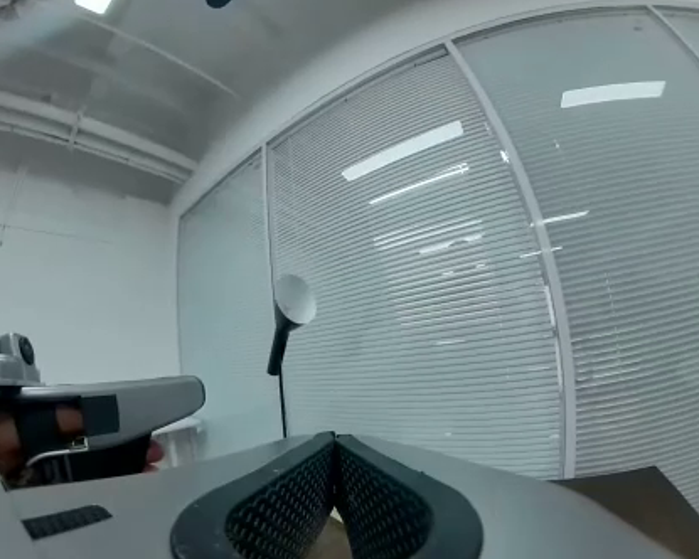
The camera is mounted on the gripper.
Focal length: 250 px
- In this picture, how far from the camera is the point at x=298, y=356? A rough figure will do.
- Roughly 103 cm
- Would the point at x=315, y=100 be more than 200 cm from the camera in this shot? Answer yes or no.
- No
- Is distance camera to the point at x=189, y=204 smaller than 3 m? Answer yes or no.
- Yes
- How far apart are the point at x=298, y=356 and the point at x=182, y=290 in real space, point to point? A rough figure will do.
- Roughly 118 cm
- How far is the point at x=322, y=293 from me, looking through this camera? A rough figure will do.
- Roughly 101 cm
